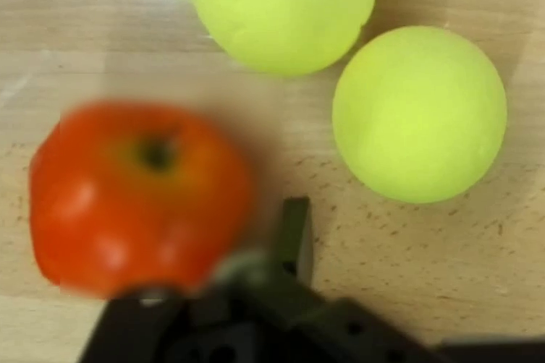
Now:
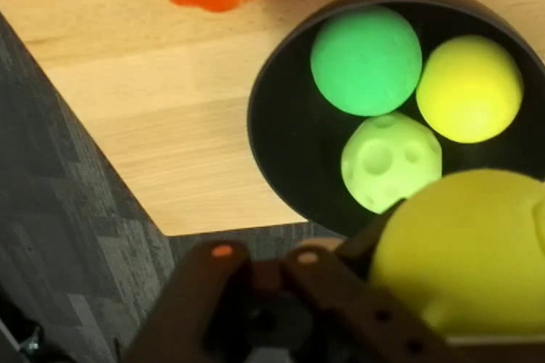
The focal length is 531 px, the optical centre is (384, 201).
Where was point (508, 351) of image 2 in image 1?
on the gripper
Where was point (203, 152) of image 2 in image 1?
out of view
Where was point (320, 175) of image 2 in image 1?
out of view
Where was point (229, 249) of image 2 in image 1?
on the gripper
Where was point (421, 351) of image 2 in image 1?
on the gripper
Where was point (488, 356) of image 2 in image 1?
on the gripper
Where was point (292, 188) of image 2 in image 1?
out of view
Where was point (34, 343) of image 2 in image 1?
out of view
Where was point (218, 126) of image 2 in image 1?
out of view
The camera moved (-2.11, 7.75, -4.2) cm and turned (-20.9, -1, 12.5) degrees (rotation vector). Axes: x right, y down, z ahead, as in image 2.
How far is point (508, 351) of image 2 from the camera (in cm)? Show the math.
Same point in image 1: it moves with the camera, so can't triangulate
Estimated depth ≈ 8.9 cm
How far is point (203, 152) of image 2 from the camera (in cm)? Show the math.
Same point in image 1: out of view, so can't triangulate
Estimated depth ≈ 37.7 cm
